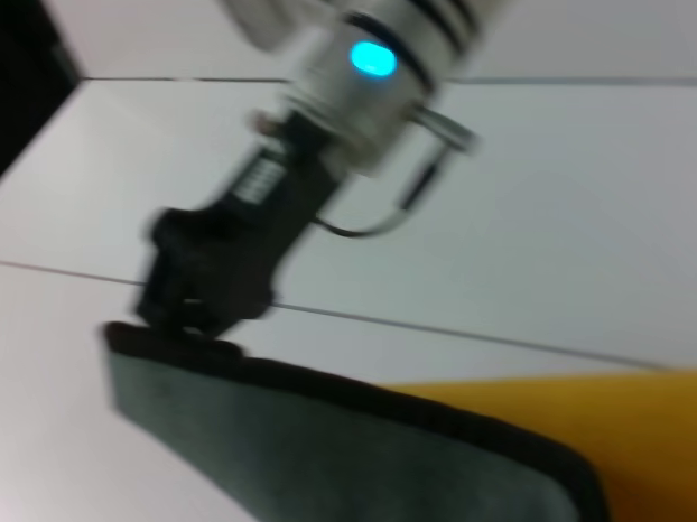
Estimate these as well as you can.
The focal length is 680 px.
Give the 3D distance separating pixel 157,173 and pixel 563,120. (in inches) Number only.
19.5
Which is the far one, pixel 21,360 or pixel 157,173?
pixel 157,173
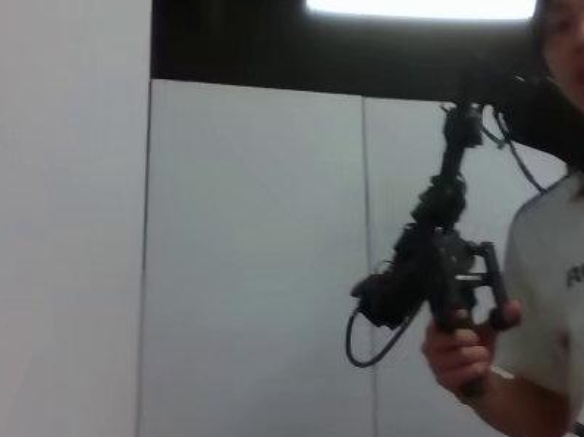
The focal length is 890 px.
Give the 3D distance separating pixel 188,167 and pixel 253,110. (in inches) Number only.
6.7
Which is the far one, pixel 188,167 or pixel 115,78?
pixel 188,167
